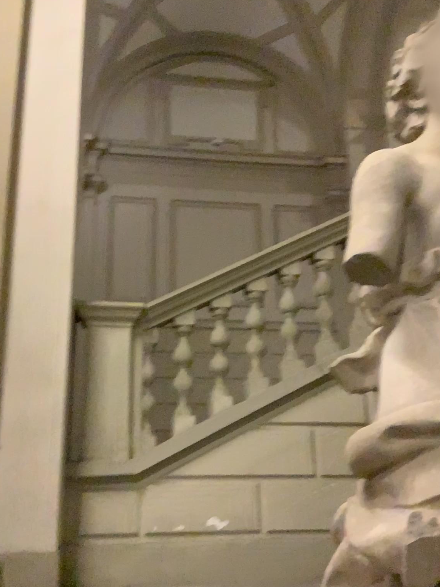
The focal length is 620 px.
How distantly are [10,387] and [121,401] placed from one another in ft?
2.25

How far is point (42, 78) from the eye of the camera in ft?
11.8

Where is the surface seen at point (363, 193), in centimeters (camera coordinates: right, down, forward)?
(55, -38, 240)

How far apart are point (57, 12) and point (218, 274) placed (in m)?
1.86

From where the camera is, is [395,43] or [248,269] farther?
[248,269]

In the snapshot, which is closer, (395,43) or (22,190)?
(395,43)

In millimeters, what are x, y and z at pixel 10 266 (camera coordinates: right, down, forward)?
(-1095, -143, 3198)

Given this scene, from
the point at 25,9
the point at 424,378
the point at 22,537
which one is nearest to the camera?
the point at 424,378

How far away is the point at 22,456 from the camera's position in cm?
301

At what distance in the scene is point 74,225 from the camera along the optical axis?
141 inches

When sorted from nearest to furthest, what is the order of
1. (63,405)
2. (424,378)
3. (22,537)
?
(424,378) → (22,537) → (63,405)

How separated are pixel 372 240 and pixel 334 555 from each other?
107cm

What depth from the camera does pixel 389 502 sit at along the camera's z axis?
6.34 ft

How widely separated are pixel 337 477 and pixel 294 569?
0.57 meters

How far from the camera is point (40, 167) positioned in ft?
11.3

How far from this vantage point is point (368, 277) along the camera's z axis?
7.52 ft

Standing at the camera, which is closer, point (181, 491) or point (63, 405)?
point (63, 405)

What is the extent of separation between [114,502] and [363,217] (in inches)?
82.1

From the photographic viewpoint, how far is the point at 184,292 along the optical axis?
380 cm

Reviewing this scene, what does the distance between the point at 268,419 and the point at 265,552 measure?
2.39ft

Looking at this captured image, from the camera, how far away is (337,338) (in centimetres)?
386

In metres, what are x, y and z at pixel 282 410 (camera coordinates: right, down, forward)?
(0.37, 0.69, 3.65)

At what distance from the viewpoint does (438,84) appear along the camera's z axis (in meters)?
2.46
